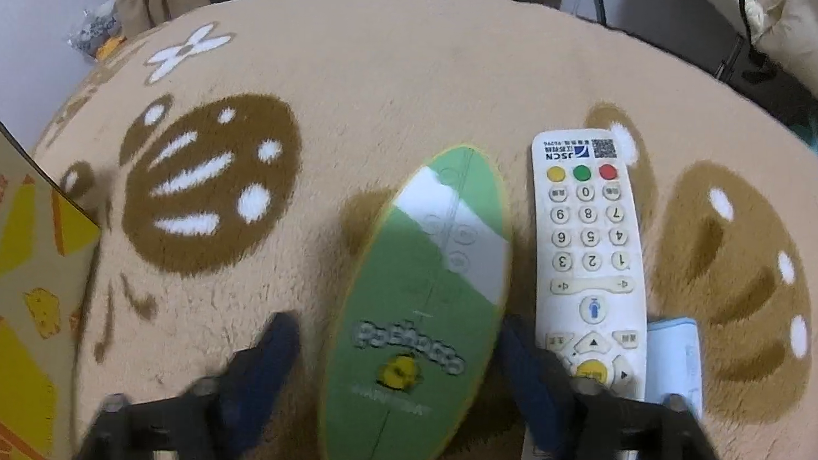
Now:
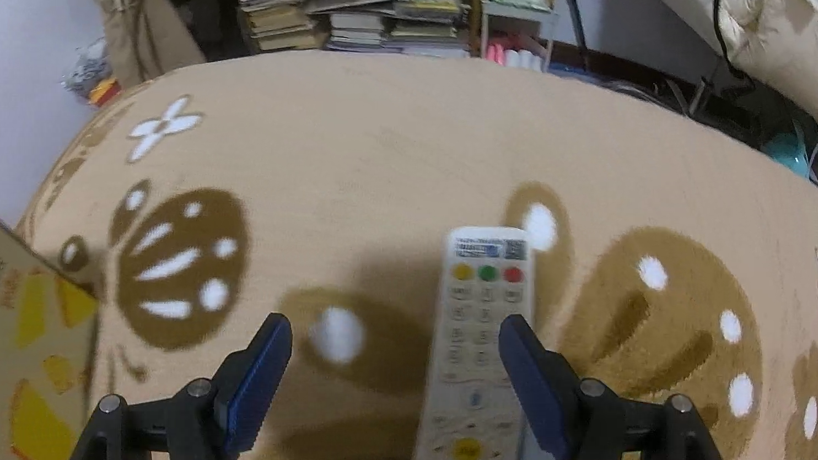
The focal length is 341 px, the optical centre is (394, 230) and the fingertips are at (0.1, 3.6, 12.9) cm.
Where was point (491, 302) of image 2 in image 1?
[591, 201]
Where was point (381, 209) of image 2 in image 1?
[453, 114]
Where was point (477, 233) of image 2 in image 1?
[564, 136]
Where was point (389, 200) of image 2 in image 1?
[461, 107]
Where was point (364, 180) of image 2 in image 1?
[429, 88]
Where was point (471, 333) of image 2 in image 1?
[577, 236]
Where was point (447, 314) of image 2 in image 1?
[546, 218]
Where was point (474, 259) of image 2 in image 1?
[565, 160]
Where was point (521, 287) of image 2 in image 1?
[619, 183]
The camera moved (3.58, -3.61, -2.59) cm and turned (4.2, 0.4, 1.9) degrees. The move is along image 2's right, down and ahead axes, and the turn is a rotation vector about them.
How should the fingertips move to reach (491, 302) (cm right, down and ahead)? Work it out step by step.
Match in image 1: (591, 201)
Lens distortion: too large to triangulate
Depth ≈ 14.1 cm
Right of the camera ≈ 4.2 cm
Down from the camera ≈ 3.1 cm
From the fingertips = (right, down, depth) - fingertips = (4.2, 3.1, 14.1) - (0.1, 3.6, 12.9) = (4.1, -0.5, 1.2) cm
If I closed now, would that point be between the fingertips? maybe
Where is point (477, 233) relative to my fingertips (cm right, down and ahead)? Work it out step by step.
Match in image 1: (564, 136)
Lens distortion: too large to triangulate
Depth ≈ 15.9 cm
Right of the camera = (x - centre x) · depth / focal length = (477 - 394) · 15.9 / 341 = 3.9 cm
Down from the camera = (y - centre y) · depth / focal length = (233 - 230) · 15.9 / 341 = 0.1 cm
From the fingertips = (right, down, depth) - fingertips = (3.9, 0.1, 15.9) - (0.1, 3.6, 12.9) = (3.8, -3.5, 3.0) cm
If I closed now, would that point be between the fingertips? no
